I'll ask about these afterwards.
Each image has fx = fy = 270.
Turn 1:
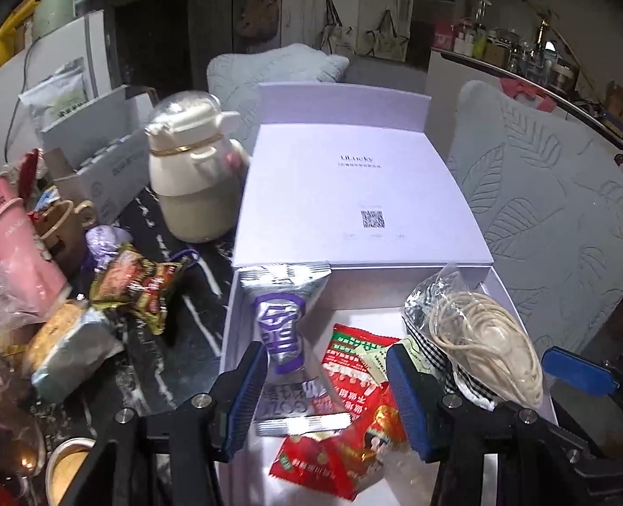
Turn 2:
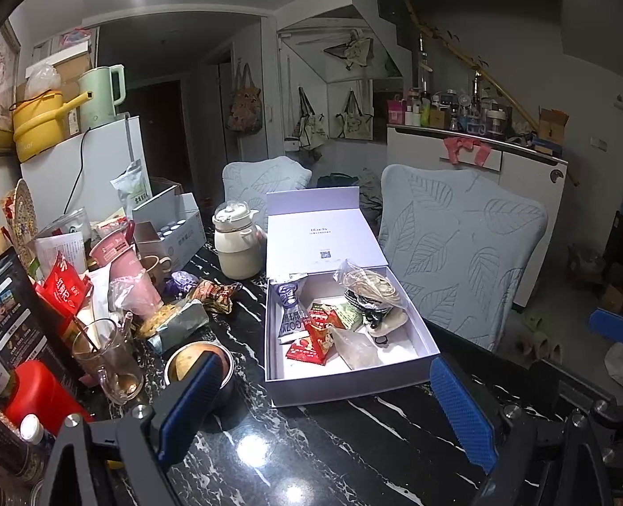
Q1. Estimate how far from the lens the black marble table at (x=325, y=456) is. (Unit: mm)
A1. 247 millimetres.

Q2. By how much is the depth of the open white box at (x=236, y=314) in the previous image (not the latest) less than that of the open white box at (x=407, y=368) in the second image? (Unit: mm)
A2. 124 millimetres.

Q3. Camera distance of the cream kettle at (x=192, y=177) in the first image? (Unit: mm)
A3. 235 millimetres.

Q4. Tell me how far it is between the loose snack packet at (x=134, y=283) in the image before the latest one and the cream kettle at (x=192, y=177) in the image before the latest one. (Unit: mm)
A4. 113 millimetres.

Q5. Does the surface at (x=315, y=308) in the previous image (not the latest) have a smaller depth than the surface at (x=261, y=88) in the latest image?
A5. Yes.

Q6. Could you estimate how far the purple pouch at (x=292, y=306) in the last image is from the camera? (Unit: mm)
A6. 420 millimetres.

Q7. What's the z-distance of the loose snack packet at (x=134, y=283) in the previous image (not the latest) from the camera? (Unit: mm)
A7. 213 millimetres.

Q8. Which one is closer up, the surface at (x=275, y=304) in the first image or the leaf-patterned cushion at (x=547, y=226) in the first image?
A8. The surface at (x=275, y=304) in the first image.

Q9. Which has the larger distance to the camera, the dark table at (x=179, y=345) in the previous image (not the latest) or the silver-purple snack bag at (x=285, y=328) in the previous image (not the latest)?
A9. The dark table.

